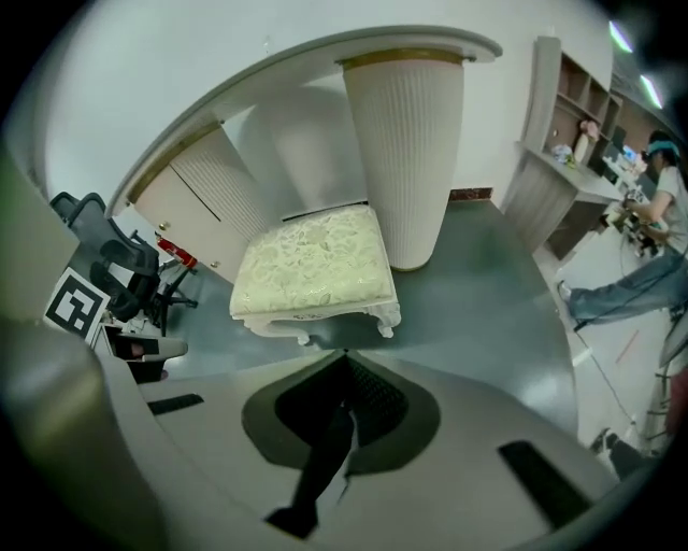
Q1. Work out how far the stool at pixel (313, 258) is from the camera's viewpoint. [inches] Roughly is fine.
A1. 11 in

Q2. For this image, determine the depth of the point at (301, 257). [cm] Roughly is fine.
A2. 30 cm

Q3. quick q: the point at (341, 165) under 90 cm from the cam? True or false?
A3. true

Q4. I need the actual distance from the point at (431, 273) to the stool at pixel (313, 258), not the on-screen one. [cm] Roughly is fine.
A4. 54 cm

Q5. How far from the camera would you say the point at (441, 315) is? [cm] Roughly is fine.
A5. 54 cm

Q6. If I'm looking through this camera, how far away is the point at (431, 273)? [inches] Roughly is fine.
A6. 25 in

